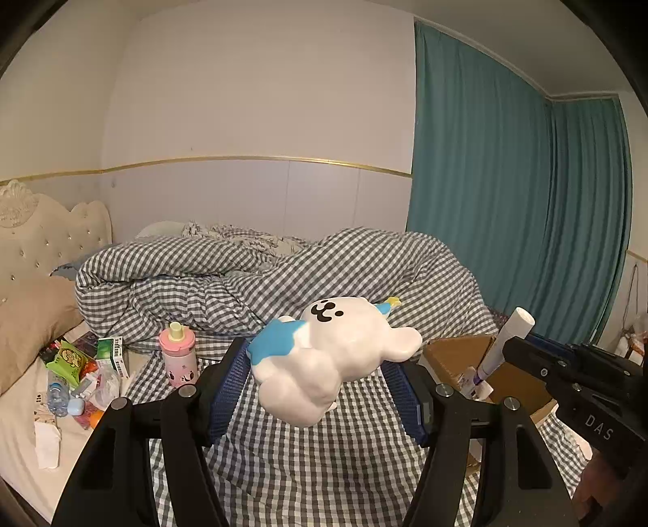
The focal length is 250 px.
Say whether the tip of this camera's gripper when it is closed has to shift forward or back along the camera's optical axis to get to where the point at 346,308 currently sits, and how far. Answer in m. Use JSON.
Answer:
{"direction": "back", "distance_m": 0.030}

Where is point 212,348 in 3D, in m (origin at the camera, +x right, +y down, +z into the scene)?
(-0.258, 0.176, 0.576)

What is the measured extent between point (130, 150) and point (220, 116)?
0.66 meters

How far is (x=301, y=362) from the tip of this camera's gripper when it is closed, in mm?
49

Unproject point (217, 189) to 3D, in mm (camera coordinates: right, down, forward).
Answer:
(-548, -497, 1280)

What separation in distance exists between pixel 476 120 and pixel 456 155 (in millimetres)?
369

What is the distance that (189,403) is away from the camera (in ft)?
0.23

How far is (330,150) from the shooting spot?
1.26m

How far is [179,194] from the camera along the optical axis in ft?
4.14

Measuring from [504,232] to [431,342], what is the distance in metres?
1.73

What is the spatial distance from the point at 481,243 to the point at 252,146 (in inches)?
67.60

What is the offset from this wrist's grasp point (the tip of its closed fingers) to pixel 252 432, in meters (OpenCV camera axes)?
(-0.120, 0.263, 0.276)

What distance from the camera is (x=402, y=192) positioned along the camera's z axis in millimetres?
1363

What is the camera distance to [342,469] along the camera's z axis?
34.2 cm

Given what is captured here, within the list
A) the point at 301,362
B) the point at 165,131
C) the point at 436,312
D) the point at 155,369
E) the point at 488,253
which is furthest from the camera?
the point at 488,253

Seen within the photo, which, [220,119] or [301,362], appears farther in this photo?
[220,119]

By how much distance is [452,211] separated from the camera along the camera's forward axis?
57.75 inches

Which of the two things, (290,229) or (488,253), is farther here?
(488,253)

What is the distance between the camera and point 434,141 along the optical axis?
1.29 metres

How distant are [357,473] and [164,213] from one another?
1554 millimetres

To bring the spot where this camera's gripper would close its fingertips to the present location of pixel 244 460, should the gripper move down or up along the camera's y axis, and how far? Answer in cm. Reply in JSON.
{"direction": "down", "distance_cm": 28.4}

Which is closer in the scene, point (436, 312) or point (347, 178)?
point (436, 312)

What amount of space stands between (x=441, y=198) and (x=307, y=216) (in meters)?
0.89

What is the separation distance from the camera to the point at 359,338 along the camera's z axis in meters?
0.09

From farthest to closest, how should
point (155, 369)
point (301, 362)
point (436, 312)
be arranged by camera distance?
point (436, 312)
point (155, 369)
point (301, 362)

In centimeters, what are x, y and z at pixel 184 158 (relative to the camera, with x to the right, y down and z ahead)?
(-76.4, -70.0, 120.1)

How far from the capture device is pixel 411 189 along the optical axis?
1.36 m
